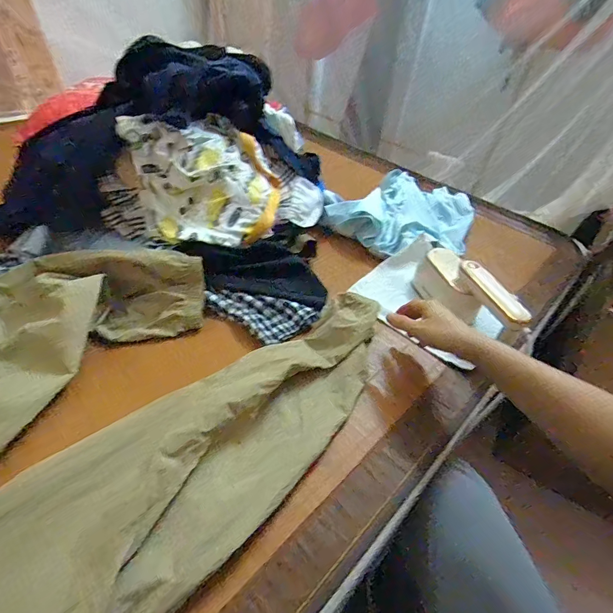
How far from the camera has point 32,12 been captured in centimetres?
104.5

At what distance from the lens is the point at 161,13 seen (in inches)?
53.01

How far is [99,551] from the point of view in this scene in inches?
12.12

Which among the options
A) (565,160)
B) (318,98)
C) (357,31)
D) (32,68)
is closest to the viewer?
(565,160)

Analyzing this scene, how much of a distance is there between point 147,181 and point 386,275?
0.434m

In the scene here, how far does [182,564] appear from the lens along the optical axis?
12.37 inches

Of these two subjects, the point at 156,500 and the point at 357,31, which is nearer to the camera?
the point at 156,500

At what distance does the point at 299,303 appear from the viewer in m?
0.583

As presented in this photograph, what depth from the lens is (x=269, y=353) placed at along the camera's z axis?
48.3cm

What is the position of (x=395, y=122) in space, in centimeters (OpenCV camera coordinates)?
(38.1, -78.5, 156.9)

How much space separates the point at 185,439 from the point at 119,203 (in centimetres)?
40.2

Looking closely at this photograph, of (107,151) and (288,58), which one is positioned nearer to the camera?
(107,151)

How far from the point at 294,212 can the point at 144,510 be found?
0.541 meters

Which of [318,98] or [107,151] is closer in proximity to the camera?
[107,151]

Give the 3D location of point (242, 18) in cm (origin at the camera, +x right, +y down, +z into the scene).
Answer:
(-24.1, -108.4, 138.4)

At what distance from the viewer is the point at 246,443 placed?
1.362ft

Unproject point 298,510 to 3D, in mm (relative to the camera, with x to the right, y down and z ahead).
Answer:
(-8, 212, 383)

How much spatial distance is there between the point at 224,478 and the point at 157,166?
0.441 meters

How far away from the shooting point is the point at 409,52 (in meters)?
1.374

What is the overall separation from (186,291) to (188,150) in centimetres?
21.9

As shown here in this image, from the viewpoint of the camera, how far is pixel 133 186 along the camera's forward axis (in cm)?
57.1

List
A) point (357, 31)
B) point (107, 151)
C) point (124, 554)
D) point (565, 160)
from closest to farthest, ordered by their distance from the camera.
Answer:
point (124, 554), point (107, 151), point (565, 160), point (357, 31)

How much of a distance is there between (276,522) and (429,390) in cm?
26.3
